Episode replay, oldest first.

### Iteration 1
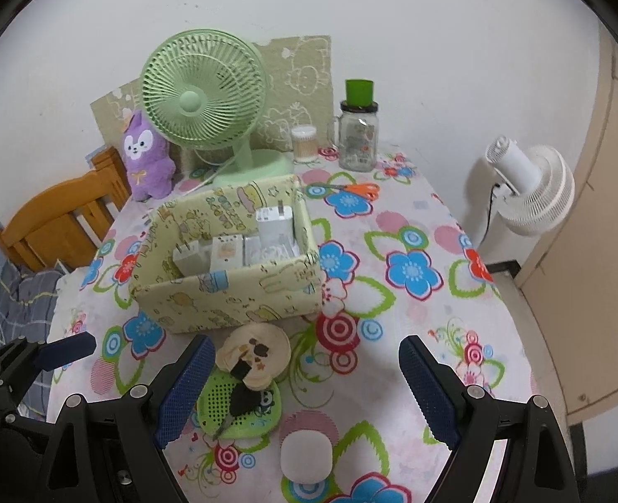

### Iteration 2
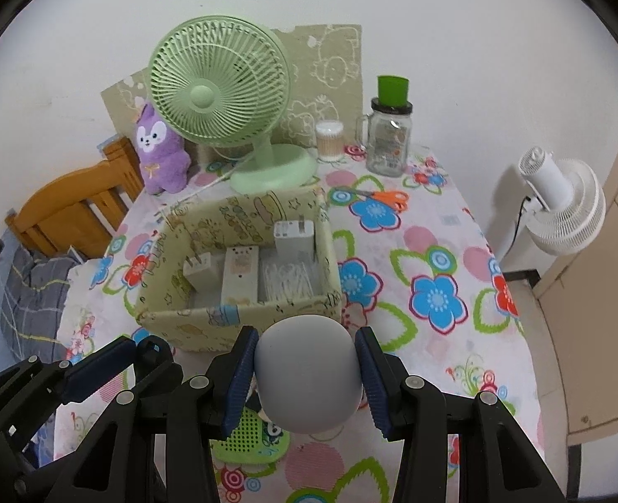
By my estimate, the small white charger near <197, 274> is 290 mm from the camera.
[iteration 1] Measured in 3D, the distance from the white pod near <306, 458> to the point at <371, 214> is 353 mm.
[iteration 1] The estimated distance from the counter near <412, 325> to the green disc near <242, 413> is 208 mm.
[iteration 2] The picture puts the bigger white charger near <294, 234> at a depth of 291 mm.
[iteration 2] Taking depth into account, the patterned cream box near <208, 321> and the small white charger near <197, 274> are 111 mm apart.
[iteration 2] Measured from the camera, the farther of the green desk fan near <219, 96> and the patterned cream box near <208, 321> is the green desk fan.
